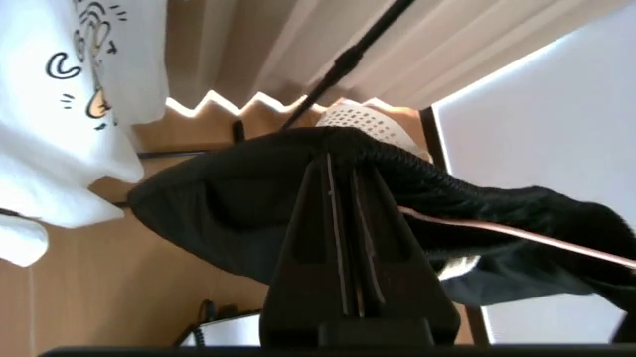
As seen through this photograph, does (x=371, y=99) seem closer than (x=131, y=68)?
No

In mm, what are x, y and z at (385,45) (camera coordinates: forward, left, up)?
(1034, -223, 434)

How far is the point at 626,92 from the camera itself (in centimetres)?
102.3

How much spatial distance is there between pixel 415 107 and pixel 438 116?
136 mm

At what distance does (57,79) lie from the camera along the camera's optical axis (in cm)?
34.0

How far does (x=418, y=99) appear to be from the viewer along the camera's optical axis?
161.3cm

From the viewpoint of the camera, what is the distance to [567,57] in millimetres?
1156

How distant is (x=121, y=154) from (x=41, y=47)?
36.2 centimetres

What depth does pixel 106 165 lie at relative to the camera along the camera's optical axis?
635mm

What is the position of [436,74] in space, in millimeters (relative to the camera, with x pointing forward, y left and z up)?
(1344, -506, 439)

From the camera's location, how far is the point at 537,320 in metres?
1.293

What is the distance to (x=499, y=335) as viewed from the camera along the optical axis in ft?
4.709

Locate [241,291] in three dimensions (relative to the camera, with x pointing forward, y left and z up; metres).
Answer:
(1.169, 0.269, -0.408)

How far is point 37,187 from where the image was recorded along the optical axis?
0.346 metres

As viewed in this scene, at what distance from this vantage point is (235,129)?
4.245ft

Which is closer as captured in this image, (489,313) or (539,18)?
(539,18)

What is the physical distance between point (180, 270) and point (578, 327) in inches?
57.17

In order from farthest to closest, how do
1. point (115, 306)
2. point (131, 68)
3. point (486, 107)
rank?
point (486, 107)
point (115, 306)
point (131, 68)

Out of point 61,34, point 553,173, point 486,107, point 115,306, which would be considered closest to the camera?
point 61,34

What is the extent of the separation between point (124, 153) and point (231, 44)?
0.502 m

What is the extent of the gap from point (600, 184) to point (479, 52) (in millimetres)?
620

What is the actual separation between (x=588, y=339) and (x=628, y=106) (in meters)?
0.823

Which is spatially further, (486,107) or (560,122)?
(486,107)
